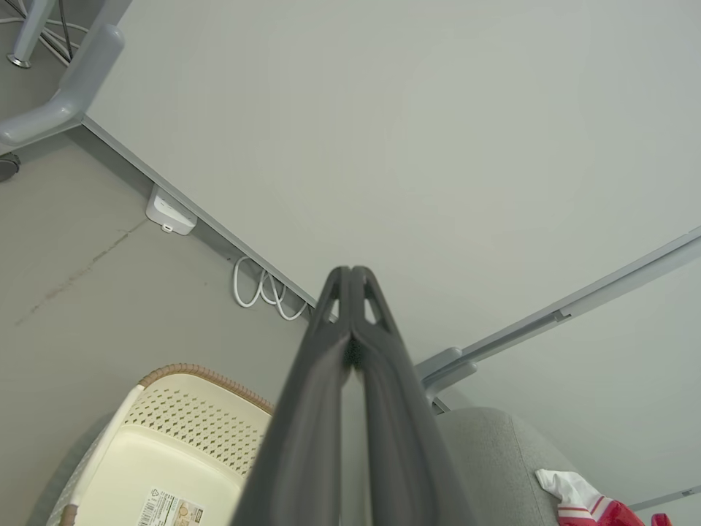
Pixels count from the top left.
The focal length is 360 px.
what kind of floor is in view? It's a plain grey floor with a dark scuff line on it.
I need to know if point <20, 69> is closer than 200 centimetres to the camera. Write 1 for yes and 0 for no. 1
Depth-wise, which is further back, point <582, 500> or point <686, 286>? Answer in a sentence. Point <686, 286> is more distant.
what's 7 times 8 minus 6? 7 times 8 minus 6 is 50.
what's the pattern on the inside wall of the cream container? rows of small holes
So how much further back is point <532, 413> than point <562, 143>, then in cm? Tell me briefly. 44.9 centimetres, approximately.
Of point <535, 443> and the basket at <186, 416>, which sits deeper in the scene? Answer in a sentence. The more distant is point <535, 443>.
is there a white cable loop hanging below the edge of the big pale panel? Yes, a looped white cable is visible along its lower edge.
